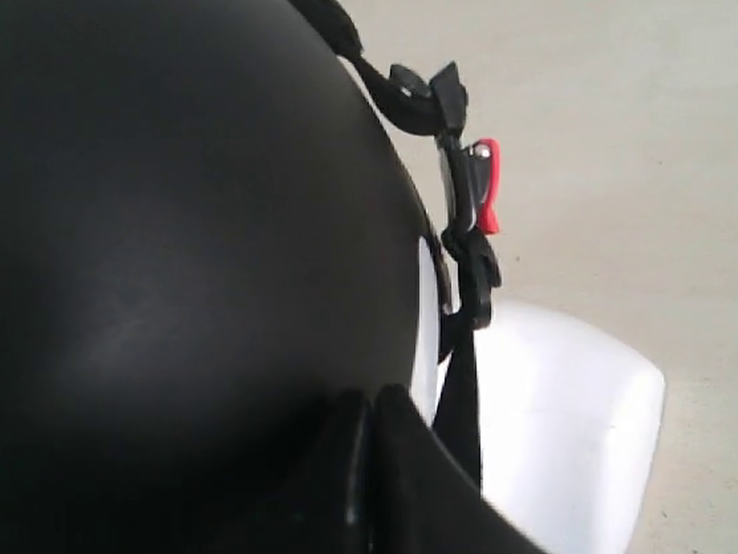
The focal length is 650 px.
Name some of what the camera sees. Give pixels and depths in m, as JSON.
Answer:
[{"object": "helmet shell", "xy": [162, 209], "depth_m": 0.098}]

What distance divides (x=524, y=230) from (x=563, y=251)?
0.03 metres

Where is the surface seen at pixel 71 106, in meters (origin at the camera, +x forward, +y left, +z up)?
(0.094, 0.043, 0.024)

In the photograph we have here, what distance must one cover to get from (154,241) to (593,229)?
1.113ft

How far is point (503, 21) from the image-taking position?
1.549 ft

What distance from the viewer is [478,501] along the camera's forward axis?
81 millimetres

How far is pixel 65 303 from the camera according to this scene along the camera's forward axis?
0.09m

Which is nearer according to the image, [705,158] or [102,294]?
[102,294]

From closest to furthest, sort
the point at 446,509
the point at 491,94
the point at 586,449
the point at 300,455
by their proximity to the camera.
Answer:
the point at 446,509 < the point at 300,455 < the point at 586,449 < the point at 491,94

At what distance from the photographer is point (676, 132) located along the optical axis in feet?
1.22

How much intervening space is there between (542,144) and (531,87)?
1.77 inches

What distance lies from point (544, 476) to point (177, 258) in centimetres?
28.3

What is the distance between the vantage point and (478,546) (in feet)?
0.23

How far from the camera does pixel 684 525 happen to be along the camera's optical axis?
1.075 feet

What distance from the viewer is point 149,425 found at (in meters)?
0.09

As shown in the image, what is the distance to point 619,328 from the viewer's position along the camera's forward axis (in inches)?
14.48

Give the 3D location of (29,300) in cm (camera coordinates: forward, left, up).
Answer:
(8.5, 4.3, -0.3)

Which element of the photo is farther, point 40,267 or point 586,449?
point 586,449
